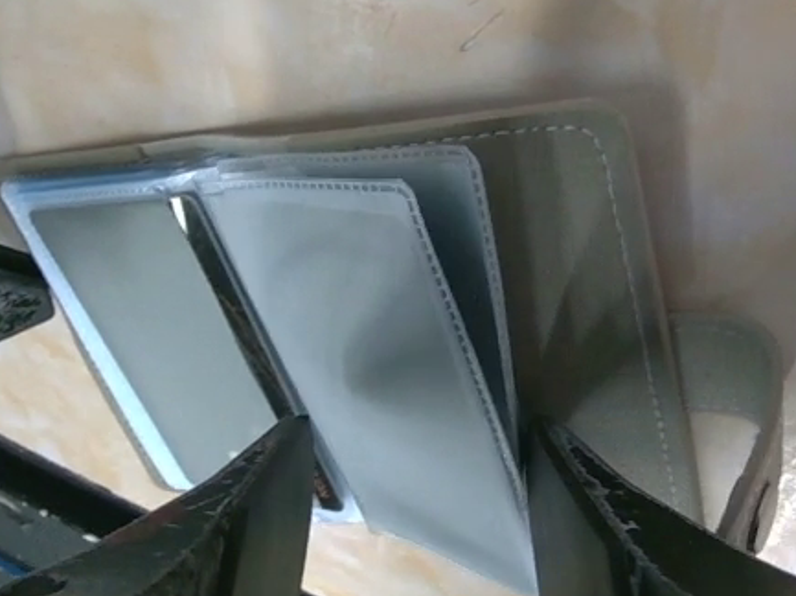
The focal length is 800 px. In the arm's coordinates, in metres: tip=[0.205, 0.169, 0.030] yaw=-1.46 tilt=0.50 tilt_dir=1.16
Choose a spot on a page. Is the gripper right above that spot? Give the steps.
Page: pixel (375, 352)
Where the gripper would land: (424, 422)
Gap right in the picture ≈ -0.010 m
Gap up in the picture ≈ 0.012 m
Picture right, in the arm's axes = (cos(yaw), sin(yaw)) = (cos(-1.46), sin(-1.46)) = (0.111, -0.994)
Picture up, in the arm's axes = (-sin(yaw), cos(yaw)) = (0.994, 0.111)
Move = gap right * picture right + gap up * picture up = -0.010 * (0.111, -0.994) + 0.012 * (0.994, 0.111) = (0.011, 0.011) m
New position = tip + move = (0.205, 0.169) + (0.011, 0.011) = (0.216, 0.180) m
Distance to move = sqrt(0.011^2 + 0.011^2) = 0.016 m
Lined up (within 0.02 m)? 0.016 < 0.02, so yes
